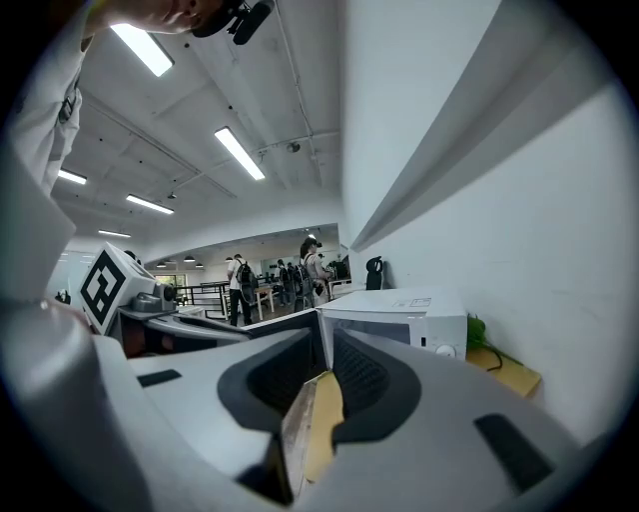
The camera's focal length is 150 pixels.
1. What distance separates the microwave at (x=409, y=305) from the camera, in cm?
Roughly 34 cm.
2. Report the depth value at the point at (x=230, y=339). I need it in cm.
About 12 cm from the camera.
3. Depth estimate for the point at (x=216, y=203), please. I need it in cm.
378 cm from the camera.
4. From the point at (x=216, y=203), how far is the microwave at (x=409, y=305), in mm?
Best guess: 5063 mm.
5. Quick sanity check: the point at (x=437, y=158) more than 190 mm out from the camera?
Yes.
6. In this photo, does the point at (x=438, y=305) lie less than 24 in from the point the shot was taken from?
Yes.
